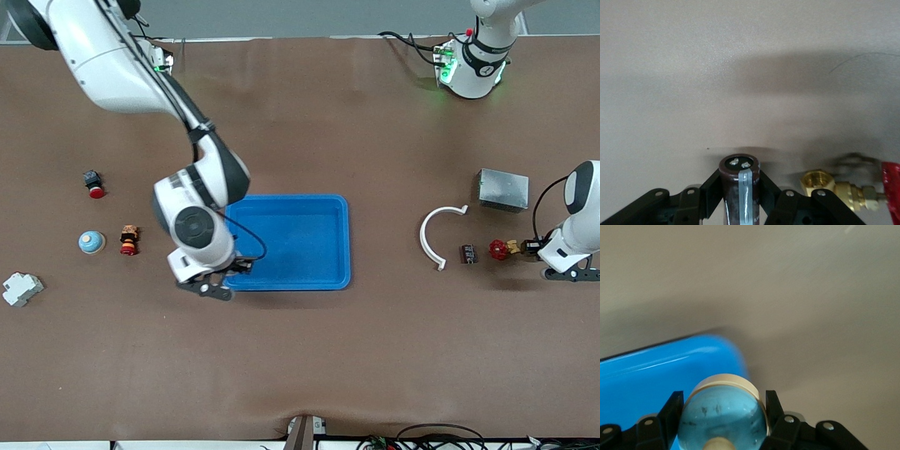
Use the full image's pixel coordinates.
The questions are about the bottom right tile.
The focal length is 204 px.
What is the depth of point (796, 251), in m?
0.214
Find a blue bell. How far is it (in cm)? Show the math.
Location: (724, 420)
Edges: (682, 411), (765, 411)
Size in the image = 765 - 682 = 83 px
Physical size ~ 5.2 cm
Distance from the camera = focal length * physical size / size in the image = 204 * 5.2 / 83 = 12.8 cm
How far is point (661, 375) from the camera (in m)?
0.226
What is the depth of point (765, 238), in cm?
21.0
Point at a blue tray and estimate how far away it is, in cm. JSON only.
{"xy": [621, 376], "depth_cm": 22.4}
